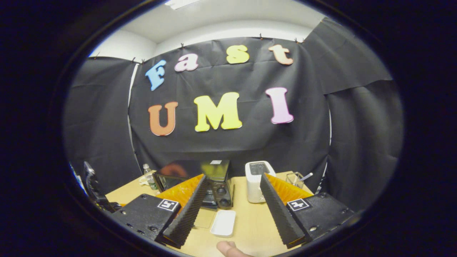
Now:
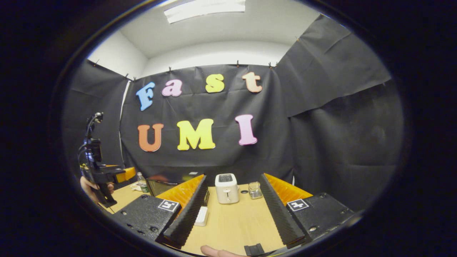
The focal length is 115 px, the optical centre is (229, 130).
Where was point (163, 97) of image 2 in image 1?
[177, 73]
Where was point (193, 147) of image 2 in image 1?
[215, 127]
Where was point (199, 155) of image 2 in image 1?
[222, 137]
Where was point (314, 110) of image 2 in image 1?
[356, 88]
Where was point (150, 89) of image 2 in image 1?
[160, 67]
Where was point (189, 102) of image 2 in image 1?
[208, 75]
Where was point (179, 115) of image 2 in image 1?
[197, 90]
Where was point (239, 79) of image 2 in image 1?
[265, 50]
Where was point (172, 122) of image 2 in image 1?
[189, 99]
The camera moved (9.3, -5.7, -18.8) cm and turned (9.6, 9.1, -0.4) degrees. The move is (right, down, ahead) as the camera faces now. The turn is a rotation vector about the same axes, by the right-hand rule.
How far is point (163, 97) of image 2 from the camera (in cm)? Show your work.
Same point in image 1: (177, 73)
Lens distortion: too large to triangulate
Depth by eye: about 102.3 cm
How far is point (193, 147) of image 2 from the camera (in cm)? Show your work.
Same point in image 1: (215, 127)
Lens distortion: small
With the camera's turn undone = (215, 127) rotated by (-9.6, -9.1, 0.4) degrees = (196, 146)
Disparity in x = 196 - 193 = 3 px, too small to triangulate
Depth by eye: about 98.3 cm
